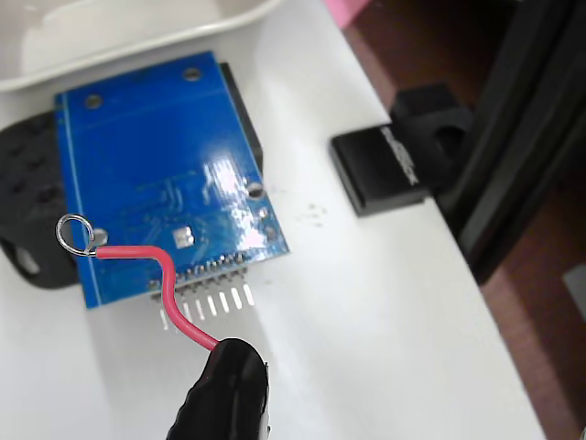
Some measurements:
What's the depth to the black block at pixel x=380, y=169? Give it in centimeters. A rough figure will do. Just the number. 33
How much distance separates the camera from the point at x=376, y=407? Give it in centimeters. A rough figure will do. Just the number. 28
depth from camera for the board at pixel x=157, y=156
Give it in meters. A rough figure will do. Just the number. 0.26
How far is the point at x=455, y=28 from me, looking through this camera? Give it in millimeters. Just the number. 849
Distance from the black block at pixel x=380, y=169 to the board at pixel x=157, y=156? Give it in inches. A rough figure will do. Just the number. 5
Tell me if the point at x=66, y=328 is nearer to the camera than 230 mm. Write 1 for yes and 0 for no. 0
